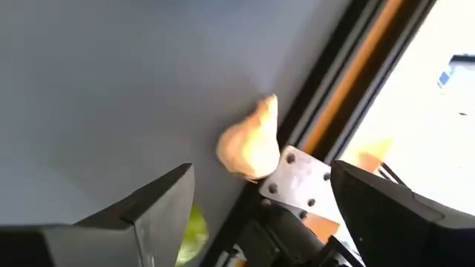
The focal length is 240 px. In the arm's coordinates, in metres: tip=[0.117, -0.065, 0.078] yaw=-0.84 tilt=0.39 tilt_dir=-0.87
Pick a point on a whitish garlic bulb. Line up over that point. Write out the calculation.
Whitish garlic bulb: at (248, 152)
Spot straight below the gripper: (198, 112)
Offset right in the image ~ 0.027 m
Offset up in the image ~ -0.023 m
Image right, in the arm's axes = (cos(yaw), sin(yaw)) = (cos(-0.84), sin(-0.84)) = (0.667, -0.745)
Image up, in the arm's axes = (-sin(yaw), cos(yaw)) = (0.745, 0.667)
Move = offset right * image right + offset up * image up = 0.027 * (0.667, -0.745) + (-0.023) * (0.745, 0.667) = (0.001, -0.035) m
Target = tip + move = (0.117, -0.065) + (0.001, -0.035) = (0.118, -0.100) m
Length of the move = sqrt(0.001**2 + (-0.035)**2) = 0.035 m
Lined up before moving (within 0.02 m)? 0.035 >= 0.02, so no
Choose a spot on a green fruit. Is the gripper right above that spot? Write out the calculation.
Green fruit: at (197, 234)
Spot straight below the gripper: (198, 112)
Offset right in the image ~ -0.019 m
Offset up in the image ~ -0.078 m
Image right, in the arm's axes = (cos(yaw), sin(yaw)) = (cos(-0.84), sin(-0.84)) = (0.667, -0.745)
Image up, in the arm's axes = (-sin(yaw), cos(yaw)) = (0.745, 0.667)
Move = offset right * image right + offset up * image up = -0.019 * (0.667, -0.745) + (-0.078) * (0.745, 0.667) = (-0.071, -0.038) m
Target = tip + move = (0.117, -0.065) + (-0.071, -0.038) = (0.046, -0.103) m
Length of the move = sqrt((-0.071)**2 + (-0.038)**2) = 0.081 m
Lined up (within 0.02 m)? 0.081 >= 0.02, so no
